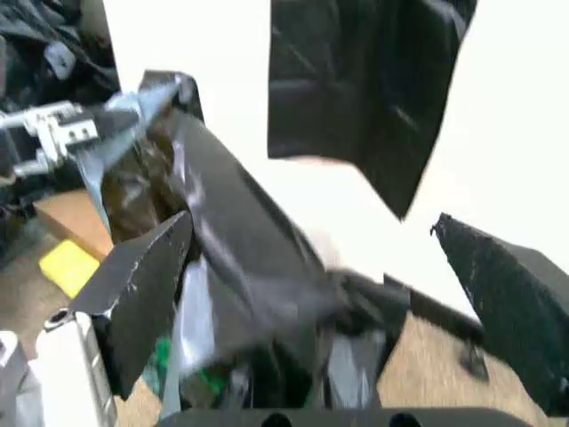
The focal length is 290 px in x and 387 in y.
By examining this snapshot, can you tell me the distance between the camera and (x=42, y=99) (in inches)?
27.14

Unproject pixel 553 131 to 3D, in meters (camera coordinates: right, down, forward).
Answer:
(0.376, -0.086, 0.391)

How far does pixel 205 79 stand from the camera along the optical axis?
624 millimetres

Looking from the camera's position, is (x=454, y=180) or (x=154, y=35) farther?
(x=154, y=35)

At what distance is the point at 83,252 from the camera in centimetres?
60.1

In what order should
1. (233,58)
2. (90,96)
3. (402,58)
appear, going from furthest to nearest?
1. (90,96)
2. (233,58)
3. (402,58)

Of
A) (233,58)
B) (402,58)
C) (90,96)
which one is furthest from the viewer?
(90,96)

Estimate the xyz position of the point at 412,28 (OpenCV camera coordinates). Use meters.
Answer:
(0.178, -0.187, 0.385)

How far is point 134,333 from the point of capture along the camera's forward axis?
0.081 m

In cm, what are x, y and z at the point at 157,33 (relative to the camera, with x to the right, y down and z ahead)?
(-26.8, -29.8, 62.9)

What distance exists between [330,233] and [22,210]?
2.205 ft

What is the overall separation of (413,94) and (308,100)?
0.168 metres

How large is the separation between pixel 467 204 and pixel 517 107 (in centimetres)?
13.1

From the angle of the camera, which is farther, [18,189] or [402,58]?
[18,189]

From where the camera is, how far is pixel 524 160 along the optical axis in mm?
420

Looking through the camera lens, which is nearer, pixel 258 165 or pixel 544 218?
pixel 544 218

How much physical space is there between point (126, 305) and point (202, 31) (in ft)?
1.942

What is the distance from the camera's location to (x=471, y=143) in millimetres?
443

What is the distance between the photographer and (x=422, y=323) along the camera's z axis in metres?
0.612

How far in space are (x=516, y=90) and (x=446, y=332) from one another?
378mm

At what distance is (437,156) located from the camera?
473 mm

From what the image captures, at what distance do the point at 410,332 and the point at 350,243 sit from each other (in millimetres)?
184

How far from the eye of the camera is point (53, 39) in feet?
2.187
